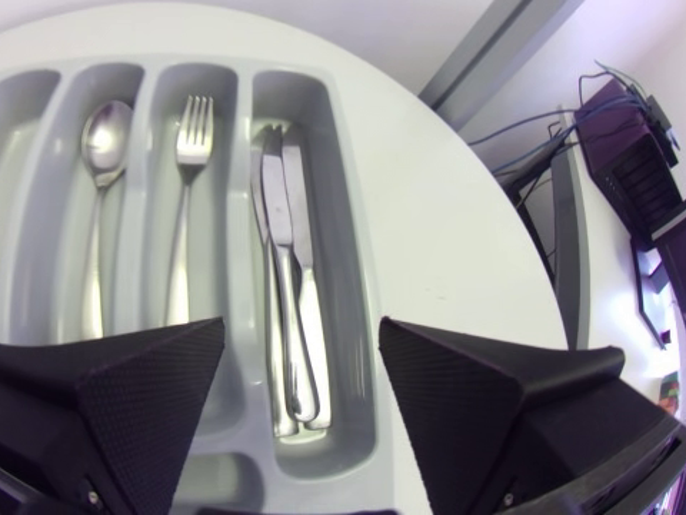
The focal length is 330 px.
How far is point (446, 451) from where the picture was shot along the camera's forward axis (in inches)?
2.70

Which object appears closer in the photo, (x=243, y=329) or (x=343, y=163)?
(x=243, y=329)

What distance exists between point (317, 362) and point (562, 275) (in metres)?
0.533

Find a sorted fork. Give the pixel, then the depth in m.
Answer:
[190, 143], 0.203 m

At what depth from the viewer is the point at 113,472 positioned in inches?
1.50

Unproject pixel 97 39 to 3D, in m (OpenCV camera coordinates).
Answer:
(-0.253, -0.232, 0.211)

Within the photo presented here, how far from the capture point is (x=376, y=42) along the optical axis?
49.1cm

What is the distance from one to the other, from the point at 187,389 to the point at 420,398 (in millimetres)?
64

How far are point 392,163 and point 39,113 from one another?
31.8cm

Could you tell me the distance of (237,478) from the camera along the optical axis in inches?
5.22

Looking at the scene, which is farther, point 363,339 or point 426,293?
point 426,293

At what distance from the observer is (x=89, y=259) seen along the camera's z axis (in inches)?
6.11

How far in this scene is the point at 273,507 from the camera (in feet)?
0.396

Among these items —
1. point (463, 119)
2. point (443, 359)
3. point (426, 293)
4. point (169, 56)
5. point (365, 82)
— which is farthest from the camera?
point (463, 119)

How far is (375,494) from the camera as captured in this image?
14.2cm

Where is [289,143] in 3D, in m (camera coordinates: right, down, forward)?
(-0.041, -0.090, 0.243)

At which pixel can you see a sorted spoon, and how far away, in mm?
[106,136], 168 mm

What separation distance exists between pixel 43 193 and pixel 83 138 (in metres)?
0.066

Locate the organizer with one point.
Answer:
(19,186)

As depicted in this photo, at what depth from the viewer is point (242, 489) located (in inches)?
5.10
